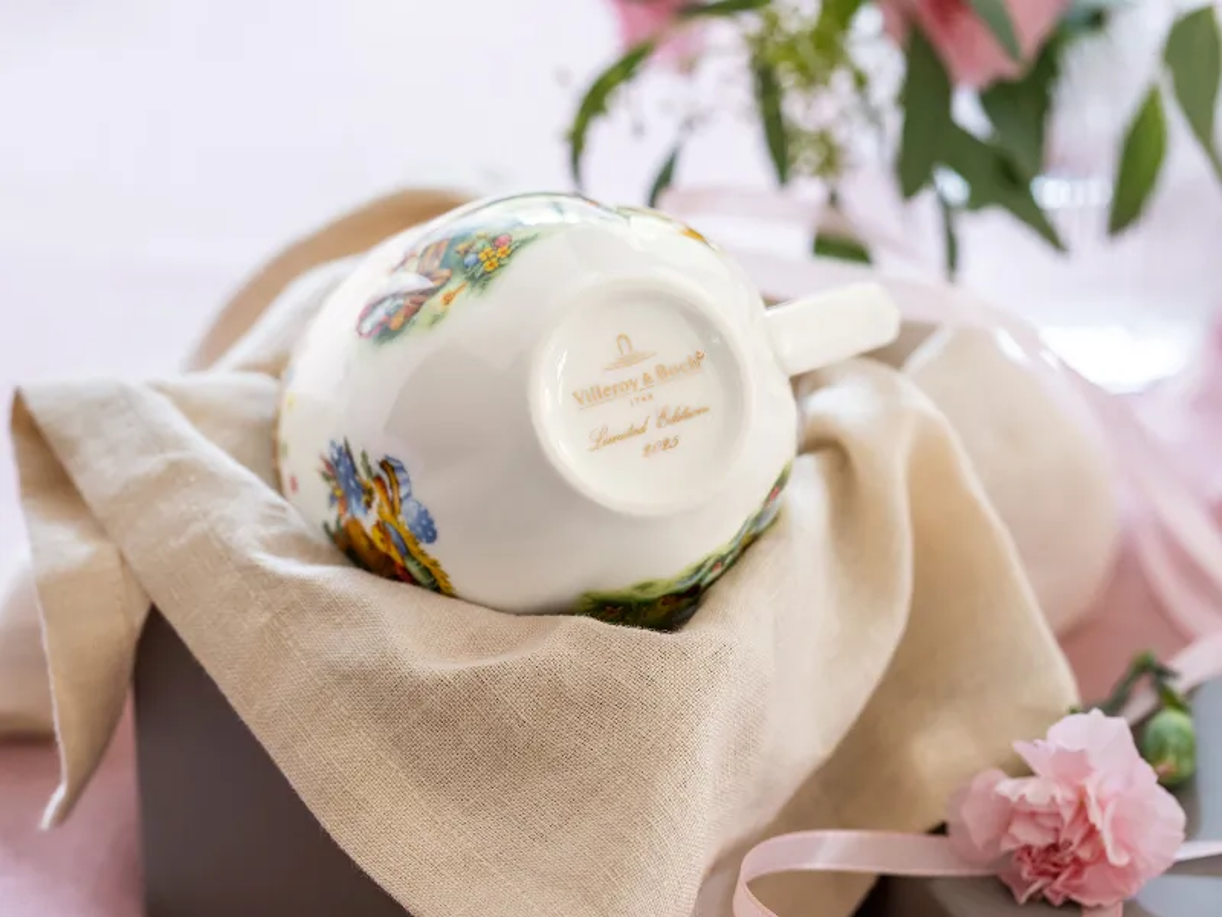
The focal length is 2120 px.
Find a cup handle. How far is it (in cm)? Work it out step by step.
Location: (831, 327)
Edges: (772, 343), (897, 309)
Span in the image = √((897 − 772)² + (343 − 309)²) = 130 px
Actual span ≈ 2.4 cm
Distance from the camera = focal length × actual span / span in the image = 2120 × 2.4 / 130 = 39.1 cm
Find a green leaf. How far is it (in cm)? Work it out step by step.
Location: (923, 113)
Edges: (915, 193), (923, 34)
Span in the image = √((923 − 915)² + (193 − 34)²) = 159 px
Actual span ≈ 4.0 cm
Distance from the camera = focal length × actual span / span in the image = 2120 × 4.0 / 159 = 53.3 cm
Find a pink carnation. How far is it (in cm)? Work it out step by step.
Location: (1071, 818)
Edges: (952, 827), (1181, 809)
Span in the image = √((1181 − 952)² + (827 − 809)²) = 230 px
Actual span ≈ 4.4 cm
Distance from the camera = focal length × actual span / span in the image = 2120 × 4.4 / 230 = 40.6 cm
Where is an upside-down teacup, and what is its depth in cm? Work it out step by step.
Location: (553, 405)
Edges: (278, 433), (892, 336)
Span in the image = √((892 − 278)² + (433 − 336)²) = 622 px
Actual span ≈ 10.8 cm
Distance from the camera = focal length × actual span / span in the image = 2120 × 10.8 / 622 = 36.8 cm
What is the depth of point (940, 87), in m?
0.53
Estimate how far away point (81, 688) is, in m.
0.39
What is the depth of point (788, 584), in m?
0.39
